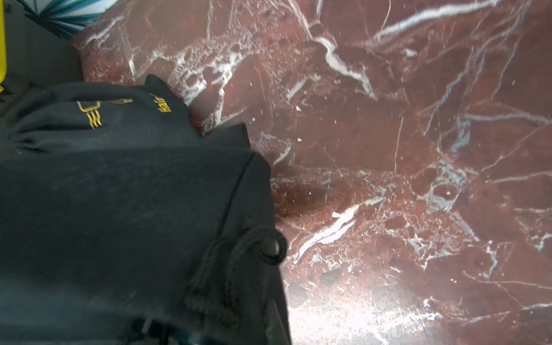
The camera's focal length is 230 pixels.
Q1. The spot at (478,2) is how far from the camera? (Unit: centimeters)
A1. 27.1

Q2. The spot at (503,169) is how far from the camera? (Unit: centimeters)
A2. 24.5

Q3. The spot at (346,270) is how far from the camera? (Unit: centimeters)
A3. 27.4

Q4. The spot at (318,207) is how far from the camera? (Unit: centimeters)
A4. 29.2

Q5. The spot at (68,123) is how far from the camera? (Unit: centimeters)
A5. 25.7

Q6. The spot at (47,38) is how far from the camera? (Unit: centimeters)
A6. 42.2

